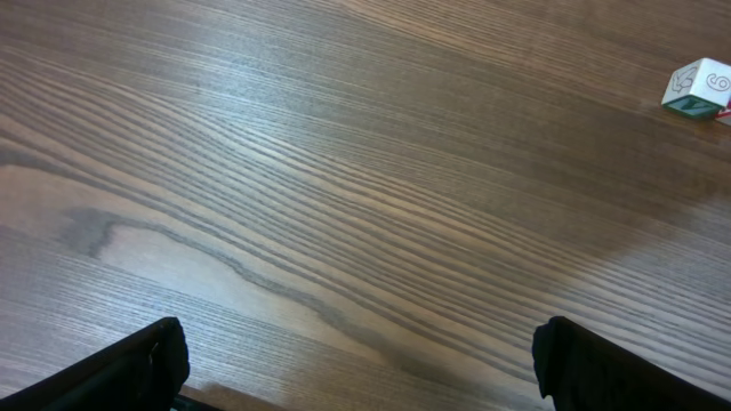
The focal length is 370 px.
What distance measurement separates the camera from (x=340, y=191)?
1.038ft

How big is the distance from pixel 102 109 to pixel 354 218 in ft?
0.798

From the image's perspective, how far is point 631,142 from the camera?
30.9cm

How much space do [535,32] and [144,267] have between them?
1.290ft

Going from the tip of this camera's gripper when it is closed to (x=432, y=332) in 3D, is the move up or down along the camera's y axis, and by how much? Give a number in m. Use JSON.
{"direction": "down", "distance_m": 0.072}

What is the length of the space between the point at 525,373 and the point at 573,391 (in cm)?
25.7

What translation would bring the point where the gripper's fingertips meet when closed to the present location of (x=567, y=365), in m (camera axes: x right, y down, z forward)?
(0.048, 0.004, -0.009)

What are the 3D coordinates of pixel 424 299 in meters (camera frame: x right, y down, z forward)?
(0.048, 0.078, 0.312)

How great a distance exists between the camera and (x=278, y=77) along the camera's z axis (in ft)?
1.048

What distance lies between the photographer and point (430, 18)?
0.317m

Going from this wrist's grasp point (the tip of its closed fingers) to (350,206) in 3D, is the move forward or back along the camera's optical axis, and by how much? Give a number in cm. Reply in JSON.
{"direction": "forward", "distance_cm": 22.1}

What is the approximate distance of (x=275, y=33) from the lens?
0.320m

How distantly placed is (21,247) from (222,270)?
182 millimetres

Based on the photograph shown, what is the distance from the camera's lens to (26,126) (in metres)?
0.326

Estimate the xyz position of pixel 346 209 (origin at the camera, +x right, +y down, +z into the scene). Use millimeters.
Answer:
(-18, 3, 316)

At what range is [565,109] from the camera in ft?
1.022

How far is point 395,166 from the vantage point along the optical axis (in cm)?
31.5

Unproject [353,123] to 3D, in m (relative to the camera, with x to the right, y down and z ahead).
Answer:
(-0.012, -0.071, 0.317)

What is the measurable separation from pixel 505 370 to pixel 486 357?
19mm

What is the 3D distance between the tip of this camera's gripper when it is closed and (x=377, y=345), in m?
0.233

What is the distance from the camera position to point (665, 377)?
0.210 ft

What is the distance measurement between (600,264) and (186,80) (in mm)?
386

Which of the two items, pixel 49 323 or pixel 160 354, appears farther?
pixel 49 323

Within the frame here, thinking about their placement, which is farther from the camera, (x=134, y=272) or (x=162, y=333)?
(x=134, y=272)

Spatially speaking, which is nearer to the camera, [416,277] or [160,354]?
[160,354]
